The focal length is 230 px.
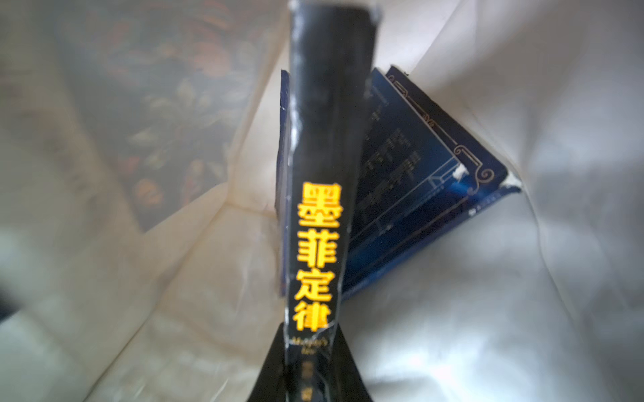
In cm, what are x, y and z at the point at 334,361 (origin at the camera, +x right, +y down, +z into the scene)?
(0.7, 4.4, 6.6)

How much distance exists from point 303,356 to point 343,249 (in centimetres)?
3.5

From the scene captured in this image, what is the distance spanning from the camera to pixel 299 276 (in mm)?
54

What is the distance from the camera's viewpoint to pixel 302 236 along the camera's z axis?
5.1cm

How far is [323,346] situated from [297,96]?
0.062 metres

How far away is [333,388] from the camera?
0.060 metres

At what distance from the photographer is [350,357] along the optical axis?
0.065 meters

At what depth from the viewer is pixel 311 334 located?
6.2 cm

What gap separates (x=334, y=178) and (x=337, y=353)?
0.168 feet

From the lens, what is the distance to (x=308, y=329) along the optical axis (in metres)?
0.061

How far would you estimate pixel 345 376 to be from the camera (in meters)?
0.061

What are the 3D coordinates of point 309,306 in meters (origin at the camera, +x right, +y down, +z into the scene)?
(0.000, 0.025, 0.057)

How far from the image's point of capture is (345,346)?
2.67 inches

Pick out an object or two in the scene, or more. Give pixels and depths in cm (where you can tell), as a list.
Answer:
- dark blue book (418, 195)
- black book (322, 174): 4.8 cm
